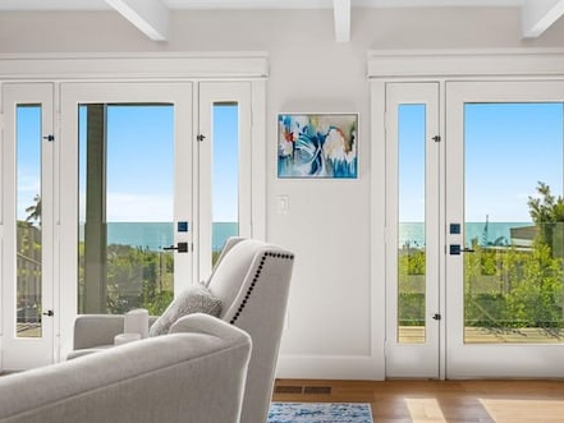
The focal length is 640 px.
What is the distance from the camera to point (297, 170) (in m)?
4.24

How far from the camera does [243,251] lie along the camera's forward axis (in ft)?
8.66

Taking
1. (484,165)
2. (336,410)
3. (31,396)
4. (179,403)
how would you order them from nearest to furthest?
1. (31,396)
2. (179,403)
3. (336,410)
4. (484,165)

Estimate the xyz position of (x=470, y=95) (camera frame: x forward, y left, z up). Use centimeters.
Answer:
(417, -125, 78)

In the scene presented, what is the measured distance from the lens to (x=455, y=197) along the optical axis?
420 cm

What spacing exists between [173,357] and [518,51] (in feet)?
12.8

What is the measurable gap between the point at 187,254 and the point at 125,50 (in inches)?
57.1

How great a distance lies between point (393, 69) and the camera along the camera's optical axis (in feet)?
13.6

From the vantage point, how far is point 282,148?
4.25 meters

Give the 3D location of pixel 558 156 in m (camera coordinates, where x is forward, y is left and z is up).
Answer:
(4.15, -1.85, 0.37)

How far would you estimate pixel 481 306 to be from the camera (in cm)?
422

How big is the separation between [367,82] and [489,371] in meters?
2.08

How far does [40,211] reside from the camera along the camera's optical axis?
4.50m

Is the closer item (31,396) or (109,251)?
(31,396)

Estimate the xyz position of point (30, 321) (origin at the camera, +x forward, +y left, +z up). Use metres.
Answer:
(4.54, 1.73, -0.75)

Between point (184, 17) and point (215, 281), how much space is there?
2.24 meters

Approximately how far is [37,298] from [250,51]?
223 centimetres

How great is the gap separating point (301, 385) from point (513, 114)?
89.2 inches

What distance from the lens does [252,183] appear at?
4.29 m

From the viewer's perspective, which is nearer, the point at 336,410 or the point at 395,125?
the point at 336,410

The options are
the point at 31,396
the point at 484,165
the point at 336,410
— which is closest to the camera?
the point at 31,396

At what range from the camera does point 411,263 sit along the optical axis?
14.0ft

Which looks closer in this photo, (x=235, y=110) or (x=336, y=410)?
(x=336, y=410)
